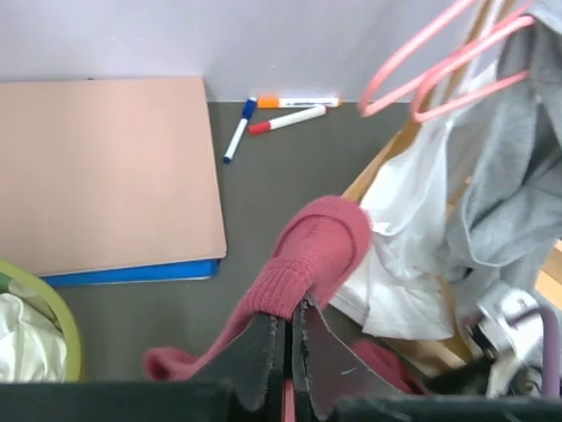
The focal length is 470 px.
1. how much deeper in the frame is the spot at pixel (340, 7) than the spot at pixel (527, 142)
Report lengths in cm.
24.1
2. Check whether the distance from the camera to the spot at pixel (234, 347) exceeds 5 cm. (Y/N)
Y
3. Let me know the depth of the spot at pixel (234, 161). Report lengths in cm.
60.7
